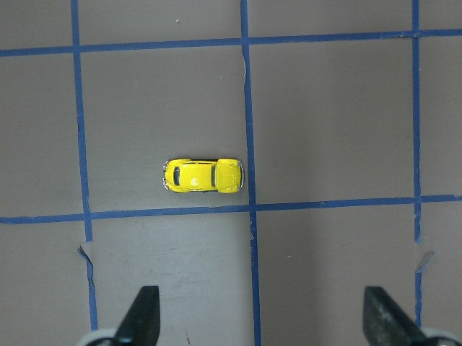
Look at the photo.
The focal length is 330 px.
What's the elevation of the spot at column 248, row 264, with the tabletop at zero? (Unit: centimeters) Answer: about 0.0 centimeters
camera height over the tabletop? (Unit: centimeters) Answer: about 49.0 centimeters
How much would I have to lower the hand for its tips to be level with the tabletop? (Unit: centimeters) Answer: about 33.3 centimeters
